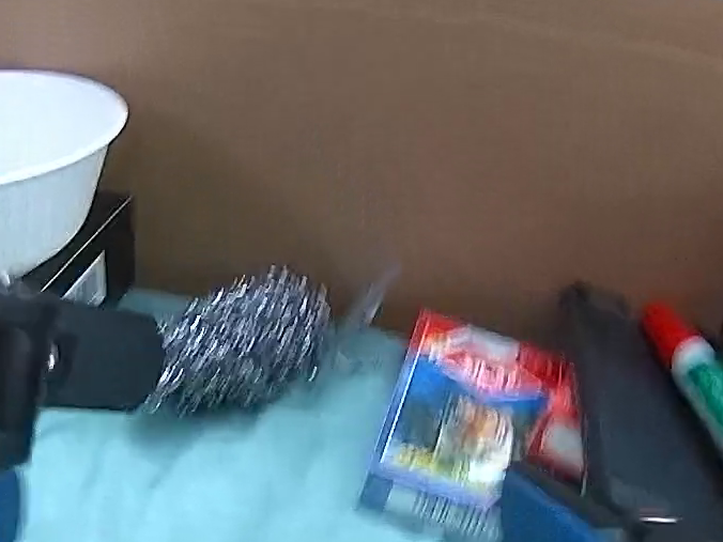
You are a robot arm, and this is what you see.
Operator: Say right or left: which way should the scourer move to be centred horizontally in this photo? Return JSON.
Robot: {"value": "right"}
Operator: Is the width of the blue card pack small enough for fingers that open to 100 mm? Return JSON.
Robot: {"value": true}
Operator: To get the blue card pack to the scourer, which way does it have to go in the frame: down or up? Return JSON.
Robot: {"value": "up"}
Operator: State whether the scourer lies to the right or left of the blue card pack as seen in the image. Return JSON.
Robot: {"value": "left"}
